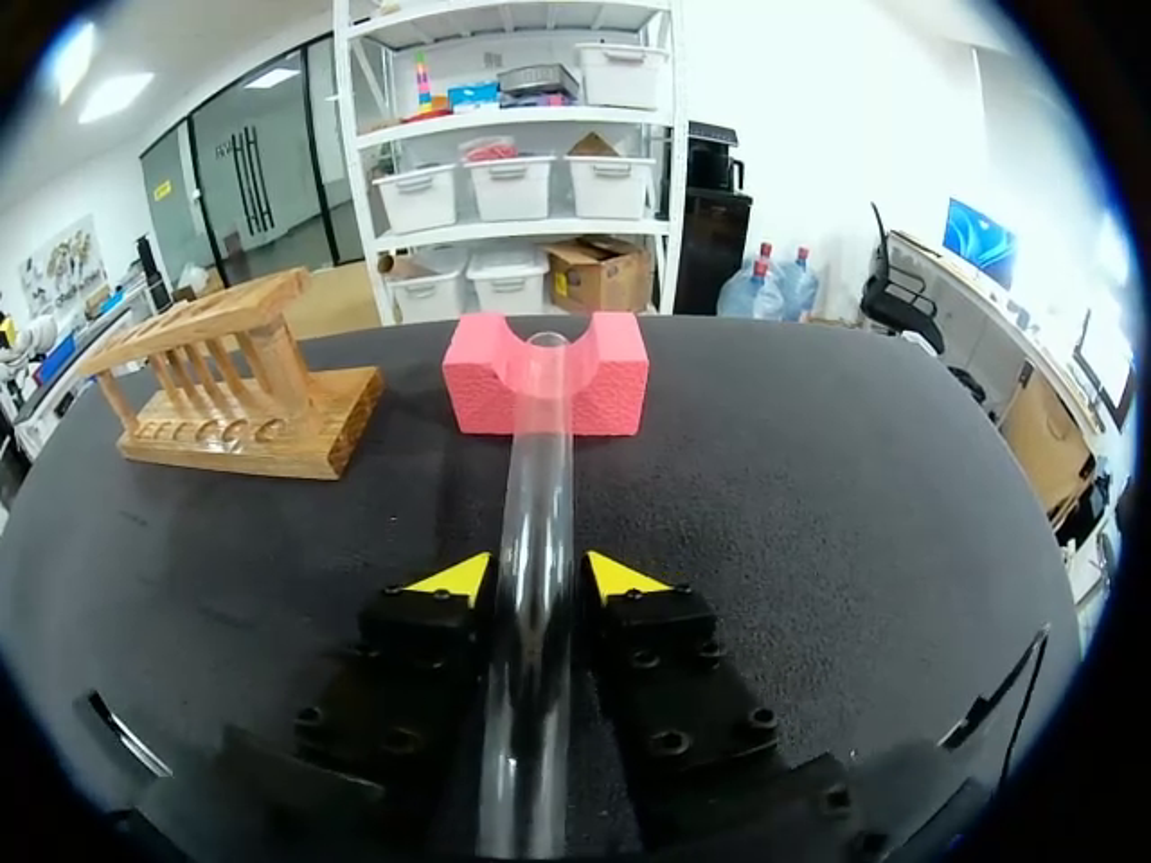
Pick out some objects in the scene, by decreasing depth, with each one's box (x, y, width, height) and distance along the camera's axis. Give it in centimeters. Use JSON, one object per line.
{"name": "large plastic water bottle", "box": [777, 246, 41, 76], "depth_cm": 150.1}
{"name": "white plastic bin", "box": [385, 255, 81, 69], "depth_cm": 137.5}
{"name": "white plastic bin", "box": [468, 245, 81, 70], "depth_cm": 132.9}
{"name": "cardboard box", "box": [543, 237, 110, 76], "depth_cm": 132.4}
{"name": "white metal shelf", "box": [376, 216, 293, 38], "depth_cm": 119.1}
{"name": "white plastic bin", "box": [374, 164, 83, 70], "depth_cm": 110.5}
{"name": "white plastic bin", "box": [464, 156, 92, 65], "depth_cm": 109.3}
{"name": "white plastic bin", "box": [565, 156, 90, 63], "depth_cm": 109.3}
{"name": "white metal shelf", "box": [356, 106, 317, 43], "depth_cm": 93.8}
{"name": "pink foam block", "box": [442, 313, 207, 124], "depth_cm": 14.3}

